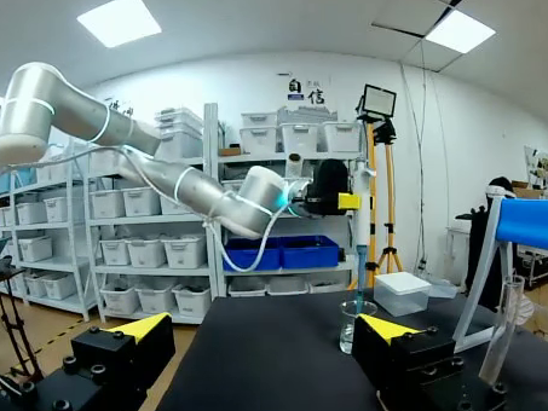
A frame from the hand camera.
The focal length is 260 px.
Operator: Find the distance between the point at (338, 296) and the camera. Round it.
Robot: approx. 0.7 metres
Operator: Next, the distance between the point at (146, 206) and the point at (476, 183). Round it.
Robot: approx. 3.6 metres
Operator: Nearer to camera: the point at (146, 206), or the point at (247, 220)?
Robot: the point at (247, 220)
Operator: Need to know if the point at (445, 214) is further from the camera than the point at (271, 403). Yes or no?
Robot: yes
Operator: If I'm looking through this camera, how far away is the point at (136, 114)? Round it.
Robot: approx. 2.3 metres
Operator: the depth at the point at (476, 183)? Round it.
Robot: approx. 2.4 metres
